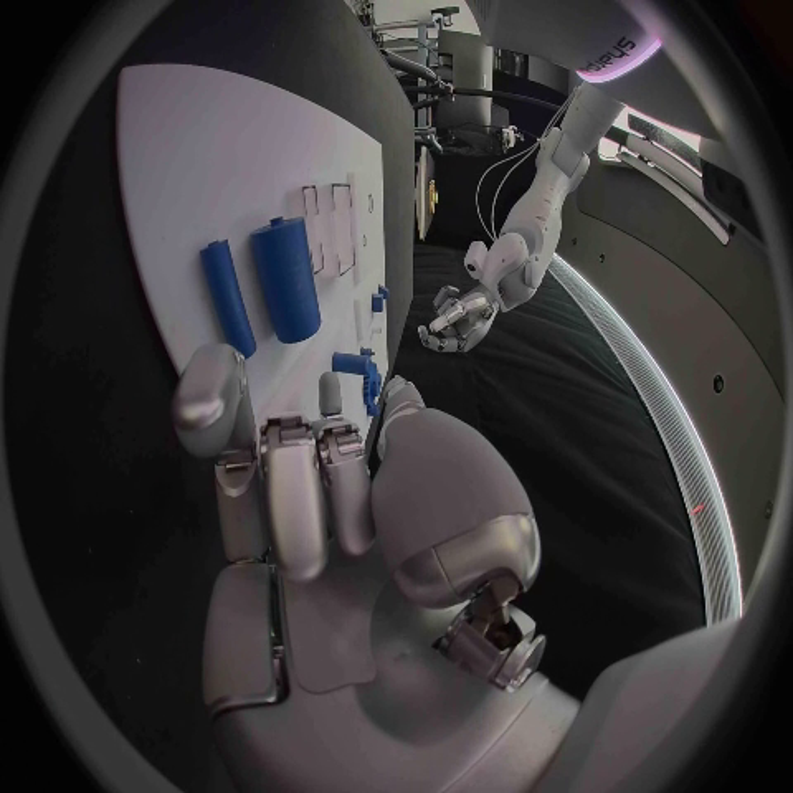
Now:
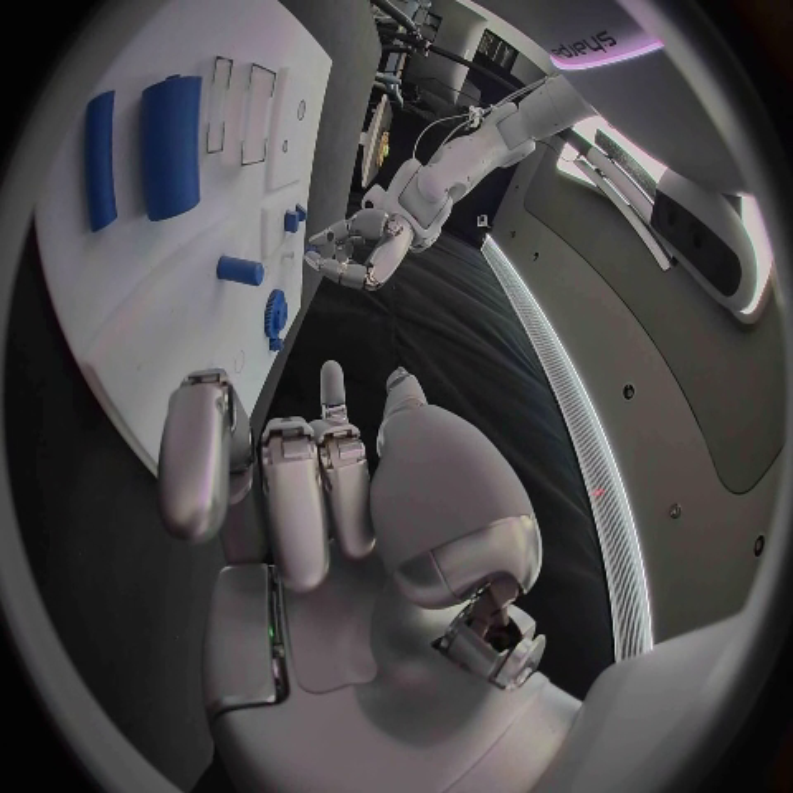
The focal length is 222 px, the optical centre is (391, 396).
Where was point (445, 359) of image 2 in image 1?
[528, 393]
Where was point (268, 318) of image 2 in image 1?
[366, 389]
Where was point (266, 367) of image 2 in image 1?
[367, 432]
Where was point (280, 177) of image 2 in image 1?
[364, 268]
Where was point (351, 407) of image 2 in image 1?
hidden
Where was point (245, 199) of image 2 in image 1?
[341, 297]
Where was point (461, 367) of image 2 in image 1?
[546, 398]
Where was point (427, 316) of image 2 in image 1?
[505, 352]
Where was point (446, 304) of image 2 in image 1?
[522, 335]
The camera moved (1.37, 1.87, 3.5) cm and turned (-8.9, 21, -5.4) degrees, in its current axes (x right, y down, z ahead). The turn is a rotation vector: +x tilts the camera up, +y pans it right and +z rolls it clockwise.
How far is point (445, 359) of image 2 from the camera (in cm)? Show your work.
Match in image 1: (528, 393)
Lens distortion: too large to triangulate
Estimated depth ≈ 107.3 cm
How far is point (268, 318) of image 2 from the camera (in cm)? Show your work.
Match in image 1: (366, 389)
Lens distortion: too large to triangulate
Estimated depth ≈ 28.0 cm
